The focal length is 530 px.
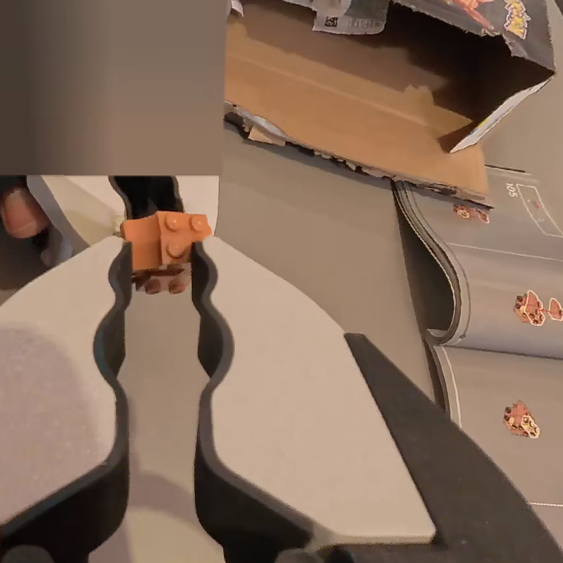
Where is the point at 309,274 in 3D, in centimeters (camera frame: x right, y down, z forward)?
(1.4, -0.4, 35.6)

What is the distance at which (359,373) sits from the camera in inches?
3.63

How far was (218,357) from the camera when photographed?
0.097 m

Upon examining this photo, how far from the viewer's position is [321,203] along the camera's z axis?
0.389 metres

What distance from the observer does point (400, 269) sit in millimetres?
387

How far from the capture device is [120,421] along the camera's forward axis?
7.4 cm

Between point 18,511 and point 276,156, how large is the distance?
0.356m

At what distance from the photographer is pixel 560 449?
1.185 ft

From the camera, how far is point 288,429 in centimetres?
7.9

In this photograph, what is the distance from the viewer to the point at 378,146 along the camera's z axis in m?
0.429

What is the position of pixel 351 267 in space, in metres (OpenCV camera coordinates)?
(0.041, -0.009, 0.372)
